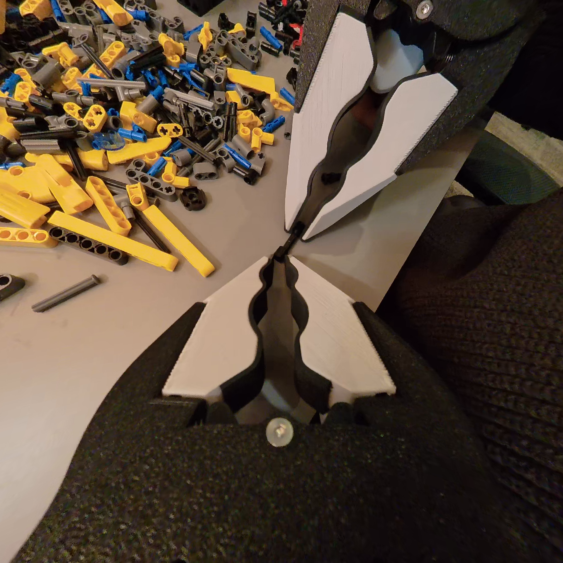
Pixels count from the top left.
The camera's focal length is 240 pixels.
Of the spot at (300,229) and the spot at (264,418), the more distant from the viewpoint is the spot at (300,229).
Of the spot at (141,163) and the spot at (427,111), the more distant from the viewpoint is the spot at (141,163).
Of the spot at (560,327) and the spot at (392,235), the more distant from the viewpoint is the spot at (392,235).
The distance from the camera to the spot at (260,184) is 0.169 metres.
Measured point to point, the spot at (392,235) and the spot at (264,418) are 0.153 metres apart.
